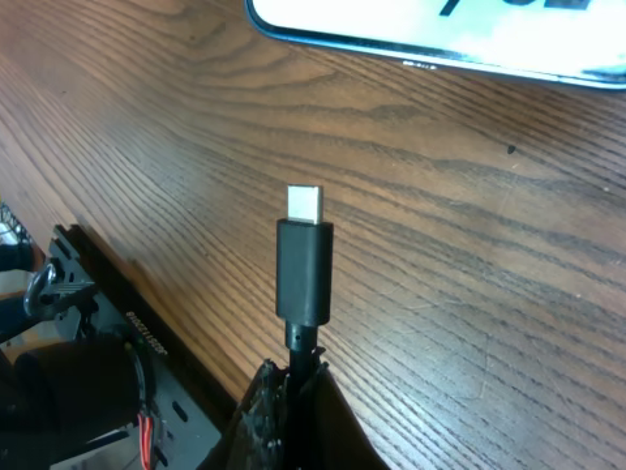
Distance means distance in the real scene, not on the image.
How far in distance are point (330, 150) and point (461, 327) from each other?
0.354 feet

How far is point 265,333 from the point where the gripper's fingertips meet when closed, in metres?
0.16

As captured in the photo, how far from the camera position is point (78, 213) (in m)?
0.38

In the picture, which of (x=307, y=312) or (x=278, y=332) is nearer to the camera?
(x=307, y=312)

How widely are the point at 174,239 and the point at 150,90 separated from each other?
11.1 cm

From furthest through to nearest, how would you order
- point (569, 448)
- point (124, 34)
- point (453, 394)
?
point (124, 34)
point (453, 394)
point (569, 448)

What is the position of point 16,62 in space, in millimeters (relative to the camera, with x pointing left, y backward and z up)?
(314, -436, 183)

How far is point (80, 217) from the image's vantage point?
374 mm

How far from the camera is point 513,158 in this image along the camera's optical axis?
0.571 ft

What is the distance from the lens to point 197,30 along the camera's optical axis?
10.89 inches

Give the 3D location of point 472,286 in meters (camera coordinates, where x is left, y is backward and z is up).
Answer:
(-0.070, -0.186, -0.023)

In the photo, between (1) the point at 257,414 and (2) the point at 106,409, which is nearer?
(1) the point at 257,414

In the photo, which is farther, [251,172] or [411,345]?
[251,172]

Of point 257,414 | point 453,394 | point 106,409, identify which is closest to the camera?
point 257,414

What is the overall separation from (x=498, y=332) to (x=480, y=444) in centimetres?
5.2

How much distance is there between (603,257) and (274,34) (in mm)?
197

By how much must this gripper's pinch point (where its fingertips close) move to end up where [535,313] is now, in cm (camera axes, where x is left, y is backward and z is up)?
(-9.2, -7.7, 0.2)

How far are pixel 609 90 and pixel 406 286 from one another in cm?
11.1

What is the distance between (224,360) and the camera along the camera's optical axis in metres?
0.28

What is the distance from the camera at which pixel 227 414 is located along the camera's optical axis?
26.0 centimetres

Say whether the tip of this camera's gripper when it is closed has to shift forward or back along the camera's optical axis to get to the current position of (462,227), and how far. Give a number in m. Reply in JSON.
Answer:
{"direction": "forward", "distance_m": 0.092}

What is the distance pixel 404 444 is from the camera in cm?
20.6

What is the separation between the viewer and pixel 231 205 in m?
0.27

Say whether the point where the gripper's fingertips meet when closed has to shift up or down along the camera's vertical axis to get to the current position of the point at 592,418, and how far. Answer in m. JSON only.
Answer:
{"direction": "down", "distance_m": 0.036}

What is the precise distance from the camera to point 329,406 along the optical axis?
0.233 ft

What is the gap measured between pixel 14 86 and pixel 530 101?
1.636ft

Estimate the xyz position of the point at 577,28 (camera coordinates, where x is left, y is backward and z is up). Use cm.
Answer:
(-10.0, -15.9, 7.8)
